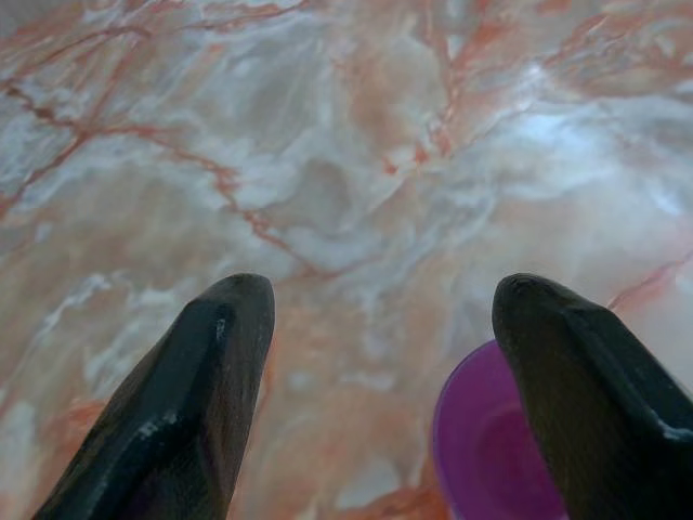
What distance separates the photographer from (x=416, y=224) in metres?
0.280

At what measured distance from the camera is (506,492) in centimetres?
13.0

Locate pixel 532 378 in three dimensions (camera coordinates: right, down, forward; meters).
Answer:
(0.036, 0.023, 0.085)

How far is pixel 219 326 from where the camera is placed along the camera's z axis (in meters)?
0.071

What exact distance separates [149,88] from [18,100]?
0.649ft

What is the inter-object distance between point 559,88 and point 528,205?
101mm

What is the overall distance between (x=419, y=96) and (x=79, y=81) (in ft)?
1.329

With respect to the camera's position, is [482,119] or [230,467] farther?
[482,119]

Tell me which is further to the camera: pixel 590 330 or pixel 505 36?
pixel 505 36

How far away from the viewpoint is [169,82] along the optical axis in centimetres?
44.4

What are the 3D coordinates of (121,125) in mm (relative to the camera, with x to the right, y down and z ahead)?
(-224, -132, 429)

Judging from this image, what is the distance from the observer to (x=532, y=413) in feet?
0.283

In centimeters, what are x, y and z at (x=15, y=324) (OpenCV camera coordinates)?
(-25.5, 5.0, 33.3)

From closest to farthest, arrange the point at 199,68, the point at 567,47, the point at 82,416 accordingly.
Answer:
the point at 82,416 → the point at 567,47 → the point at 199,68

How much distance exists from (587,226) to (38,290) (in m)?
0.397

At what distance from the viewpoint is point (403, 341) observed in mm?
244

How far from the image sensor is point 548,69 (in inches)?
12.34

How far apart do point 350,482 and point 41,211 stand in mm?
366

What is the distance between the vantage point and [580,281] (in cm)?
23.5

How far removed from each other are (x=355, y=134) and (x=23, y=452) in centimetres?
30.8

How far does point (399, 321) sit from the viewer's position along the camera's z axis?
0.823ft

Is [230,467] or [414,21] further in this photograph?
[414,21]

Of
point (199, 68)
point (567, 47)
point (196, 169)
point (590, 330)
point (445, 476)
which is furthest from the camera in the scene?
point (199, 68)
